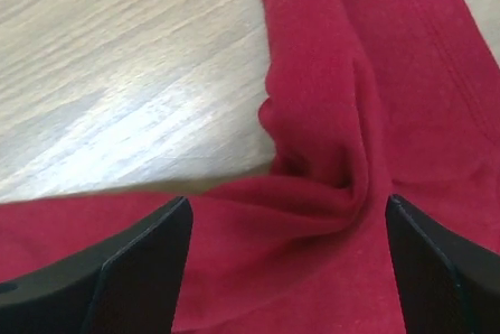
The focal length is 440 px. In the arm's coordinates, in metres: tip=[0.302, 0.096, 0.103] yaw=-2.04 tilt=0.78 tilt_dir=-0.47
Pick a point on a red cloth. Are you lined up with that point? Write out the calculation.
Red cloth: at (392, 101)
Spot straight below the gripper: (291, 174)
Gap right in the image ≈ 0.054 m
Gap up in the image ≈ 0.037 m
Image right, in the arm's axes = (cos(yaw), sin(yaw)) = (cos(-2.04), sin(-2.04)) = (-0.452, -0.892)
Image up, in the arm's axes = (-sin(yaw), cos(yaw)) = (0.892, -0.452)
Move = gap right × image right + gap up × image up = 0.054 × (-0.452, -0.892) + 0.037 × (0.892, -0.452) = (0.009, -0.065) m
Target = tip + move = (0.302, 0.096) + (0.009, -0.065) = (0.311, 0.031) m
Distance to move = √(0.009² + (-0.065)²) = 0.066 m
Lined up (within 0.02 m)? 0.066 ≥ 0.02, so no
